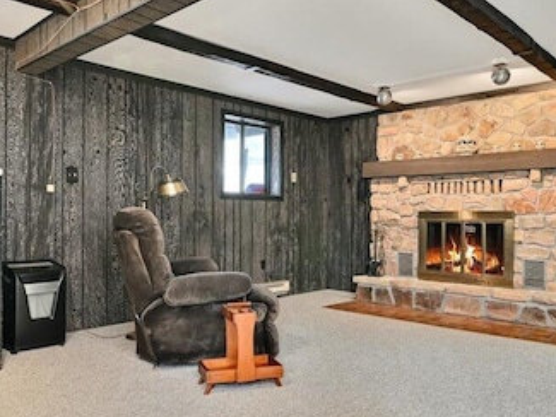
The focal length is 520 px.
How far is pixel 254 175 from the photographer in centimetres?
639

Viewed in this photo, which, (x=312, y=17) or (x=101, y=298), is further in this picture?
(x=101, y=298)

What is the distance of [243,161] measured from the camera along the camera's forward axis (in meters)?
6.22

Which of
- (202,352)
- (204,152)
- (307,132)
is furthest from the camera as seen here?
(307,132)

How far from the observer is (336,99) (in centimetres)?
606

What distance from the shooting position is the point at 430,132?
20.0 ft

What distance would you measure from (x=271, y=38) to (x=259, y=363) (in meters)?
2.43

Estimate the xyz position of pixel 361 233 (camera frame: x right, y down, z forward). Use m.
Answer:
(1.12, 0.33, 6.88)

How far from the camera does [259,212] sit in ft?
20.8

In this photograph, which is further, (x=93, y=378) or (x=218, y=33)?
(x=218, y=33)

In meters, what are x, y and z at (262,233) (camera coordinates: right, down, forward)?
(-0.19, 0.31, 6.37)

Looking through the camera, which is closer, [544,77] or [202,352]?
[202,352]

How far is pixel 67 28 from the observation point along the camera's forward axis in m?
3.49

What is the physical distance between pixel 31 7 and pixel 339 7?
2.05 metres

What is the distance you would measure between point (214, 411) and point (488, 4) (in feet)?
9.77

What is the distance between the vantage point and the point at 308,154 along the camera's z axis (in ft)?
23.0

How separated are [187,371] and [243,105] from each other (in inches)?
140

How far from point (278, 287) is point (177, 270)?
7.25ft

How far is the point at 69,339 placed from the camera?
430 centimetres

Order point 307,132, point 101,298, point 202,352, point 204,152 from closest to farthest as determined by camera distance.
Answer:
point 202,352 < point 101,298 < point 204,152 < point 307,132

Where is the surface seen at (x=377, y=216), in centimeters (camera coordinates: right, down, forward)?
(126, 10, 653)

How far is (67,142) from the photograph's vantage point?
15.0ft

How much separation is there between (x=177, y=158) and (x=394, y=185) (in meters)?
2.67
